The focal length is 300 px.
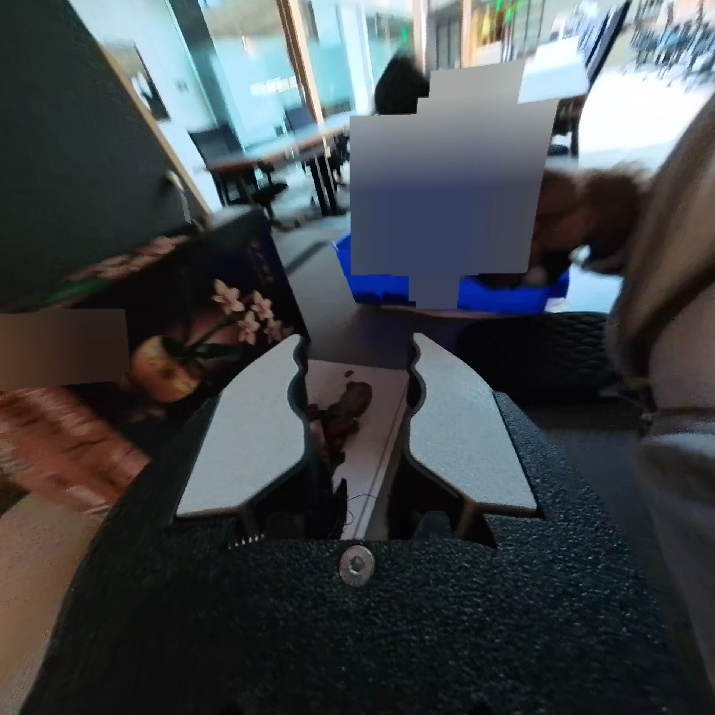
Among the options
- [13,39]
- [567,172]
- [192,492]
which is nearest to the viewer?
[192,492]

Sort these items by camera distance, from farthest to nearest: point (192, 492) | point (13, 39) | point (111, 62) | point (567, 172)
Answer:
point (111, 62) → point (13, 39) → point (567, 172) → point (192, 492)

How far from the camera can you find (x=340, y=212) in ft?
10.719

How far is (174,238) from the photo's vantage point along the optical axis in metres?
0.280

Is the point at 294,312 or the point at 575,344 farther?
the point at 294,312

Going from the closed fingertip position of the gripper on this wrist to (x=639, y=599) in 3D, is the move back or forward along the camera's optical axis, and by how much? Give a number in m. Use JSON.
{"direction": "back", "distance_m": 0.096}

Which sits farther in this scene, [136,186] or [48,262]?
[136,186]

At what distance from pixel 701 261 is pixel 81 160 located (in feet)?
1.594

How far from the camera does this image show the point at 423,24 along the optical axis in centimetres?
462.6

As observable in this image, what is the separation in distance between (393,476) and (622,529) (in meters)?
0.160

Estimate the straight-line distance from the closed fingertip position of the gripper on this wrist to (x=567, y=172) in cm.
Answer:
18.1

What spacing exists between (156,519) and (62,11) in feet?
1.602

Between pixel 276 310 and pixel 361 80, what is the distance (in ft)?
20.001

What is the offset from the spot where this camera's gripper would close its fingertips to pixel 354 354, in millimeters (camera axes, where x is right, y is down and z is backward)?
(-4, 4, -259)

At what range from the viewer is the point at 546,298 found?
34.8 cm

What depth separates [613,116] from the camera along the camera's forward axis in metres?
3.593

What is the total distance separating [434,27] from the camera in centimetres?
460.8

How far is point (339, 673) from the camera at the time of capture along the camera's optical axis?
3.9cm

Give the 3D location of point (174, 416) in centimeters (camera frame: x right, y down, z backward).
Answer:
(-16.5, 5.3, -27.0)

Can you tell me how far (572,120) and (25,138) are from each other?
198.4 centimetres

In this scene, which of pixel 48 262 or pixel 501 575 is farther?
pixel 48 262

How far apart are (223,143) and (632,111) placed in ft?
15.172

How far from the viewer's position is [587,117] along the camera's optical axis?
3708 millimetres

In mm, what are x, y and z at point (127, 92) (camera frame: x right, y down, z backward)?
(-249, -287, -324)

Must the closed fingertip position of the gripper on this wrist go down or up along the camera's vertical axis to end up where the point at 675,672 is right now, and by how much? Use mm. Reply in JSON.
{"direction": "down", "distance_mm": 53}

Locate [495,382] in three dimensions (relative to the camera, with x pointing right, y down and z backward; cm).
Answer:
(13.7, 2.5, -29.8)

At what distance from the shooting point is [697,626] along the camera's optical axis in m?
0.154
